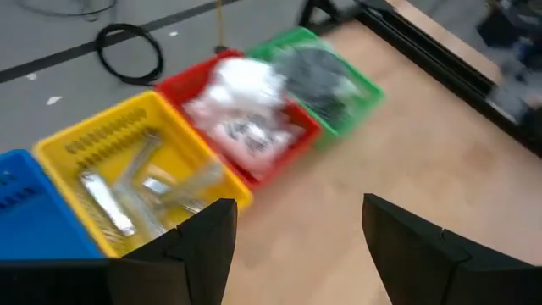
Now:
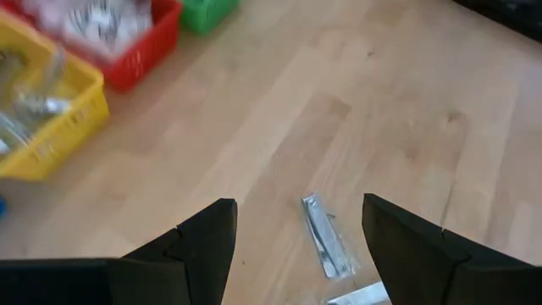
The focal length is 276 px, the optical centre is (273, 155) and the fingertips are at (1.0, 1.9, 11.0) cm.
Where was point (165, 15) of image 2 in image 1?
[307, 138]
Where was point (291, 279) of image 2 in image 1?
out of view
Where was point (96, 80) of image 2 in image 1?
[245, 198]
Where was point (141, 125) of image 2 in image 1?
[256, 234]
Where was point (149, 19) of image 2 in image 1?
[292, 139]
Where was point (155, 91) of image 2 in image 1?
[272, 199]
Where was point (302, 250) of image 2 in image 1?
out of view
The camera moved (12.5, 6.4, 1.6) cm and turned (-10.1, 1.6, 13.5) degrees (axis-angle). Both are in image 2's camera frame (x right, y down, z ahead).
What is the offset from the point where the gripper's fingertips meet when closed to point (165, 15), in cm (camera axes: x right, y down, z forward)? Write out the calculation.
Same point in image 1: (307, 138)
Lens distortion: small
Corrected for the turn = (307, 138) rotated by (10.1, -1.6, -13.5) degrees = (289, 82)
Parallax in x = 289 − 165 = 124 px
Pixels from centre = 289 − 273 = 16 px
Depth = (focal length × move right − pixels from centre × move ahead) / parallax = (276 × 12.5 − 16 × 1.6) / 124 = (3450 − 25.6) / 124 = 3424.4 / 124 = 27.6 cm
Right of the camera = (x − centre x) × depth / focal length = (165 − 273) × 27.6 / 276 = -10.8 cm
Down from the camera = (y − centre y) × depth / focal length = (15 − 155) × 27.6 / 276 = -14.0 cm
Offset = (right, down, depth) − fingertips = (-10.8, -14.0, 27.6) − (1.0, 1.9, 11.0) = (-11.8, -15.9, 16.6) cm
Is that point where the fingertips would close? no
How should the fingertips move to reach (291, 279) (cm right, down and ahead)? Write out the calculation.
Same point in image 1: out of view, so can't triangulate
Depth ≈ 25.1 cm
Right of the camera = (x − centre x) × depth / focal length = (291 − 273) × 25.1 / 276 = 1.6 cm
Down from the camera = (y − centre y) × depth / focal length = (279 − 155) × 25.1 / 276 = 11.3 cm
Offset = (right, down, depth) − fingertips = (1.6, 11.3, 25.1) − (1.0, 1.9, 11.0) = (0.6, 9.4, 14.1) cm
Is that point where the fingertips would close? no
